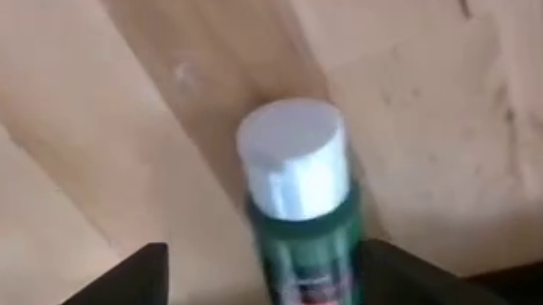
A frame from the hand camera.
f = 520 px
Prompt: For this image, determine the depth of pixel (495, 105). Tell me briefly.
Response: Somewhere near 15.8 cm.

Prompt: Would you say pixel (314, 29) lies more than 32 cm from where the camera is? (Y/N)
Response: N.

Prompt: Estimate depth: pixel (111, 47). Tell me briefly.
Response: It's about 14.7 cm away.

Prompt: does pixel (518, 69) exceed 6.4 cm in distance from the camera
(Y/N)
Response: Y.

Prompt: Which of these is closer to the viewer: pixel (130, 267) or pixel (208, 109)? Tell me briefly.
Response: The closer one is pixel (130, 267).

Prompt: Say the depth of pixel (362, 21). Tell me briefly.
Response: That's 14.4 cm.

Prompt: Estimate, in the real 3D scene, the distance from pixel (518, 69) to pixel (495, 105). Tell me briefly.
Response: Looks like 1.2 cm.

